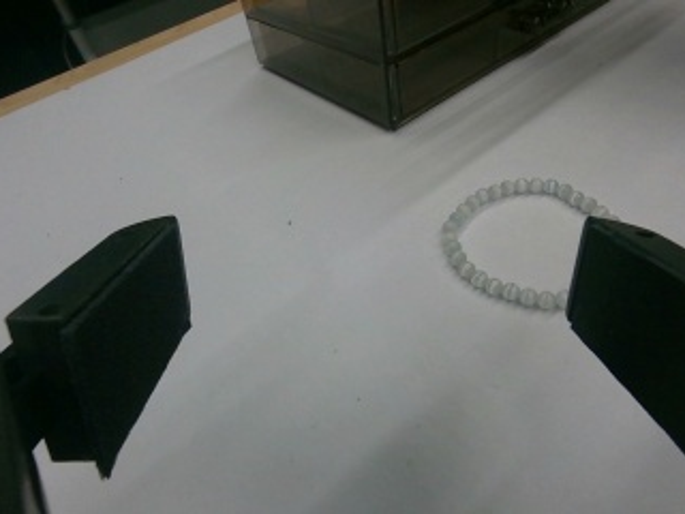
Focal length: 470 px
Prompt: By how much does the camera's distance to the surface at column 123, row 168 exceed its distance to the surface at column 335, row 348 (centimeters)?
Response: 10.0 centimetres

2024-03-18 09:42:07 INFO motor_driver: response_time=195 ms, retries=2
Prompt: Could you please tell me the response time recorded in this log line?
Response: The recorded response time is 195 ms.

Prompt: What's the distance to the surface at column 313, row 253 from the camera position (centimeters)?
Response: 18.8 centimetres

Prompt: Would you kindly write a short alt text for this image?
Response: A robot gripper's view of a white table with a beaded bracelet and a translucent box.

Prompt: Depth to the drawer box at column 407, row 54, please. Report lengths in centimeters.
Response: 21.7 centimetres

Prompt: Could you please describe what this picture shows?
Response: Two dark gripper fingers reach over a white tabletop that holds a pale beaded bracelet and a dark, see-through box.

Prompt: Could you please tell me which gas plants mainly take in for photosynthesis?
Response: Carbon dioxide

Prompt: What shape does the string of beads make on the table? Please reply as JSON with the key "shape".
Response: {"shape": "loop"}

